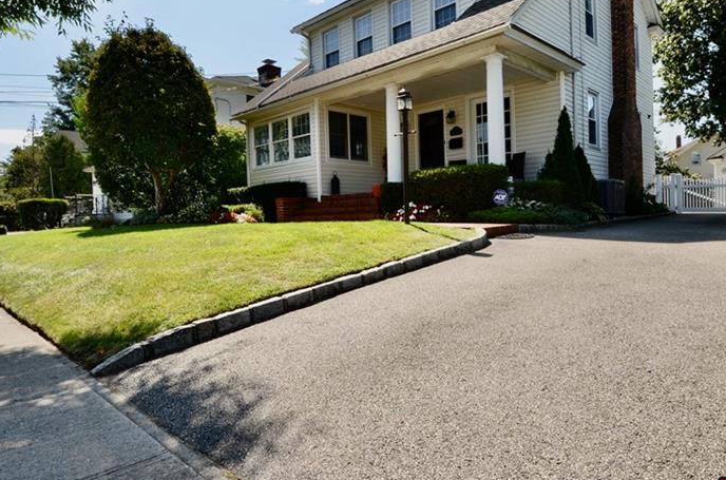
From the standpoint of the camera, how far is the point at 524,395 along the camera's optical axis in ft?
9.06

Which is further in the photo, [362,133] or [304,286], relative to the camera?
[362,133]

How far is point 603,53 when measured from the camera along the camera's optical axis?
14.0 m

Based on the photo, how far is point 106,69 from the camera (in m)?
13.6

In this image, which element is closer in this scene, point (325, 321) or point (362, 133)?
point (325, 321)

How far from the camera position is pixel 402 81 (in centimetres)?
1194

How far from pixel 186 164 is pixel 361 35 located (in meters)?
7.45

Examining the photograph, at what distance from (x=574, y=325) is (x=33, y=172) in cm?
4729

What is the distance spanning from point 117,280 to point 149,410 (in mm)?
3462

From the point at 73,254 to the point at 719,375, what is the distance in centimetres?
949

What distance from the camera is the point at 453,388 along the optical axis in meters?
2.91

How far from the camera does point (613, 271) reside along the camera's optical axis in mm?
5397

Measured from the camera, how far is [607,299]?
4358 millimetres

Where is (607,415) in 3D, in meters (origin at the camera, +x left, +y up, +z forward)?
(-1.26, -0.90, 2.48)

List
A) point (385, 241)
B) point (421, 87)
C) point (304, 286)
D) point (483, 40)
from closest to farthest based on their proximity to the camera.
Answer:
1. point (304, 286)
2. point (385, 241)
3. point (483, 40)
4. point (421, 87)

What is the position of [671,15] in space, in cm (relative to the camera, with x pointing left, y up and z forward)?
(-1549, 1133, 2281)

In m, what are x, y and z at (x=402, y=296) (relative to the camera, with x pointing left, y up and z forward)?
(-0.42, -0.59, 4.99)

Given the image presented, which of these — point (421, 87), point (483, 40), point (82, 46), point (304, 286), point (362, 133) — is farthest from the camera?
point (82, 46)

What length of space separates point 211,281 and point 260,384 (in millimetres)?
2445

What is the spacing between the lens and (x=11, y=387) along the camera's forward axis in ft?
11.7

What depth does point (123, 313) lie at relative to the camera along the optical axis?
478cm

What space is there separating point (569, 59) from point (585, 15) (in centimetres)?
317
